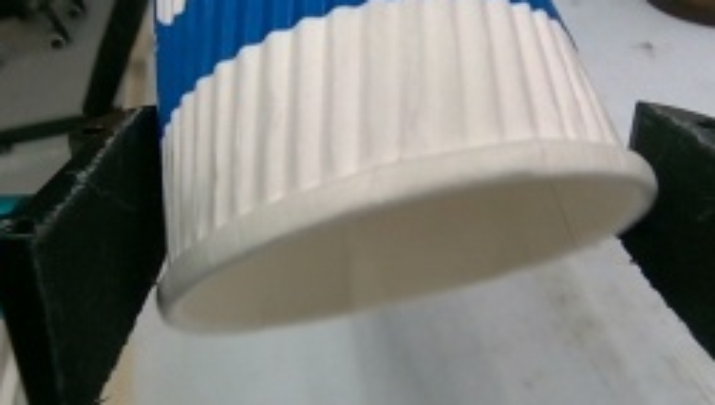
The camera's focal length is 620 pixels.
Query: Which of the spot at (95, 12) and the spot at (61, 189) is at the front, depth-wise?
Result: the spot at (61, 189)
Query: What is the distance between the camera and the spot at (377, 18)?
Result: 6.7 centimeters
Query: How far would I have to move to get from the spot at (95, 12) to the spot at (61, 189) in a straight line?
Result: 225.6 centimeters
Query: Need the farther of the spot at (66, 215) and the spot at (183, 363) from the camera.
Result: the spot at (183, 363)
Query: Camera distance of the spot at (391, 15)?
Result: 6.7 centimeters
Query: distance camera the spot at (135, 212)
Result: 9.2 centimeters
Query: Can you measure the spot at (391, 15) to the spot at (183, 363)?
Result: 16.9 centimeters
